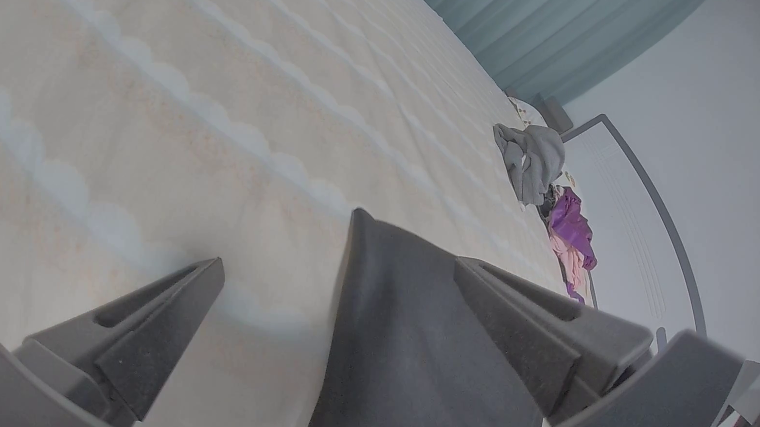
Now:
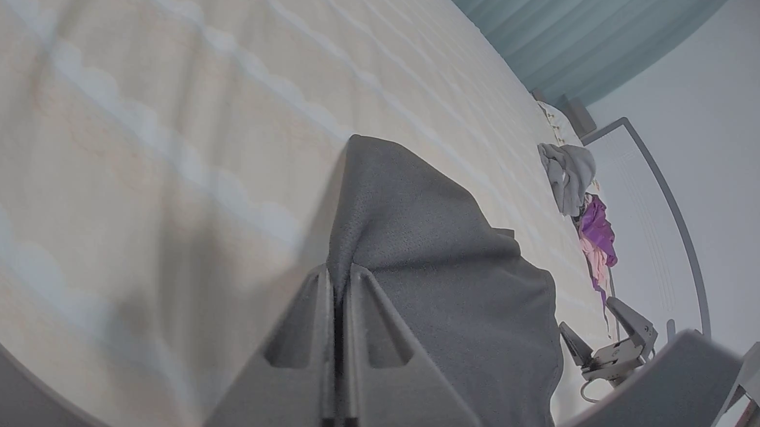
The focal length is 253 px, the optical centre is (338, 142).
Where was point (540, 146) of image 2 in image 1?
[497, 127]
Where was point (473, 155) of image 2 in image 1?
[344, 85]
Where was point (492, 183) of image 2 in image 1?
[376, 127]
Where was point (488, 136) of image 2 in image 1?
[394, 82]
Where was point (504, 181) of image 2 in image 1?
[409, 134]
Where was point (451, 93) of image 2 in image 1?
[340, 26]
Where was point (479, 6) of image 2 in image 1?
out of view
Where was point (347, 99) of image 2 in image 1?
out of view
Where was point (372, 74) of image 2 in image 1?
out of view
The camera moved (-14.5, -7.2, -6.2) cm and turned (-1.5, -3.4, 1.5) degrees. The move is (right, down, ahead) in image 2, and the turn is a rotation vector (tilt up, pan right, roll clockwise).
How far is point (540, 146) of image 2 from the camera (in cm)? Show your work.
In image 1: (497, 127)
Lens distortion: too large to triangulate
Depth by eye ≈ 57.4 cm
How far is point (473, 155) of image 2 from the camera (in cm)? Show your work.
In image 1: (344, 85)
Lens distortion: too large to triangulate
Depth by eye ≈ 28.2 cm
